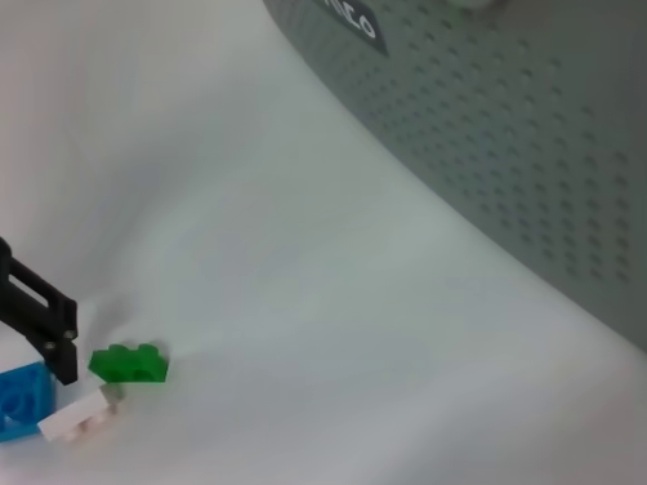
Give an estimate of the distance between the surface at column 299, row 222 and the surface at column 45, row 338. 12.4 cm
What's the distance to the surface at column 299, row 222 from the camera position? 36.9 cm
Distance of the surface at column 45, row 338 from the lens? 33.2 cm
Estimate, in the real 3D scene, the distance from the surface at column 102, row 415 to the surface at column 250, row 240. 10.4 cm
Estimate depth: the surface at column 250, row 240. 37.4 cm
